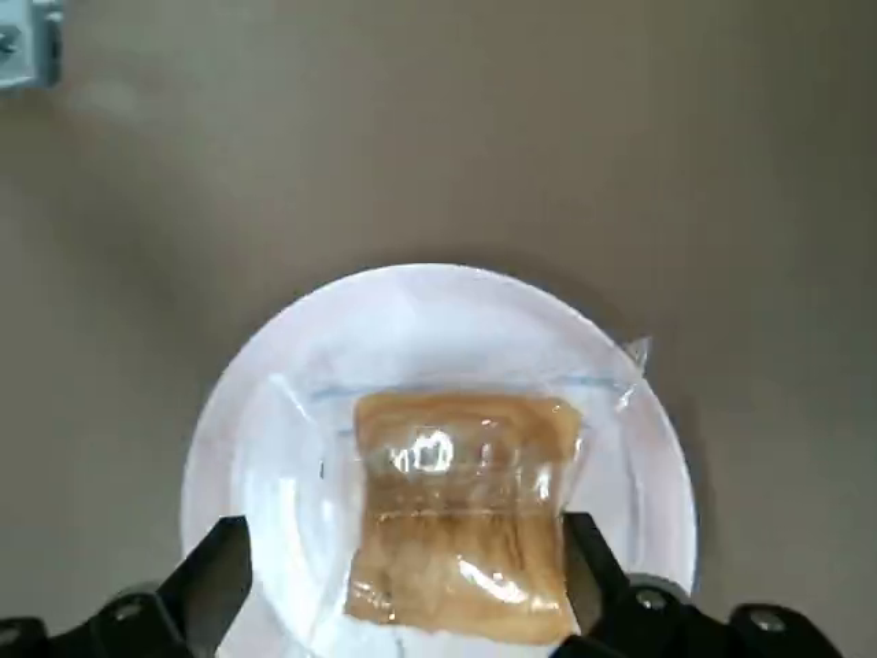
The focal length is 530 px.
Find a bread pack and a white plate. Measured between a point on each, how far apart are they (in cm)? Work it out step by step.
Bread pack: at (459, 514), depth ≈ 17.2 cm
White plate: at (261, 396), depth ≈ 21.5 cm
Offset in the image plane ≈ 8.6 cm
Depth offset = 21.5 - 17.2 = 4.3 cm
Distance = sqrt(offset in the image plane^2 + depth offset^2) = sqrt(8.6^2 + 4.3^2) = 9.6 cm
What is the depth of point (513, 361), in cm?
20.1
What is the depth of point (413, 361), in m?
0.210
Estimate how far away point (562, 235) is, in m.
0.208
